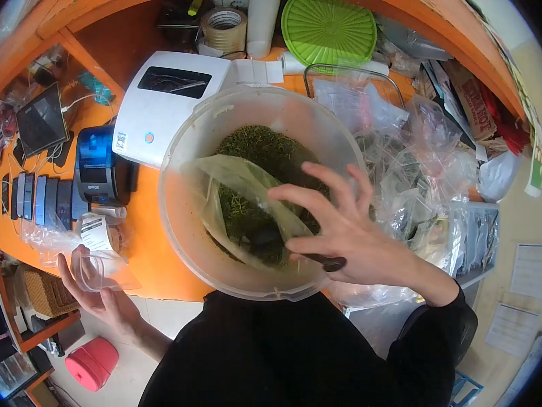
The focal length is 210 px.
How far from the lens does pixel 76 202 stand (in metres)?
0.376

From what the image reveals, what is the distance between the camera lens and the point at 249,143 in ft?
1.071

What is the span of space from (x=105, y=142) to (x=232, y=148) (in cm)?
27.4

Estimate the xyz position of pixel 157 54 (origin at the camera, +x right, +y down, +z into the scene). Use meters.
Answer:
(-0.206, -0.278, 0.272)

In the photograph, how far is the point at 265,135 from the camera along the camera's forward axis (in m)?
0.330

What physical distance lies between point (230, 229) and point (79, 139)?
1.319 ft

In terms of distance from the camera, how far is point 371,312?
45.0cm

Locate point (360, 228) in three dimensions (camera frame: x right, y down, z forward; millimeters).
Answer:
(82, 23, 178)

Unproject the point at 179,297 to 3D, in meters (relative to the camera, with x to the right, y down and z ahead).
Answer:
(-0.210, 0.218, 0.418)

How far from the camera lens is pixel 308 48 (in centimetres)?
39.5

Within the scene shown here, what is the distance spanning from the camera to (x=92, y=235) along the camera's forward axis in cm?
31.6

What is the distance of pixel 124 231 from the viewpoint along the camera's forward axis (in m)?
0.402

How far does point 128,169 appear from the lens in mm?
390

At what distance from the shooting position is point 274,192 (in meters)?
0.184

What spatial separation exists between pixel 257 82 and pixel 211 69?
7.95 inches
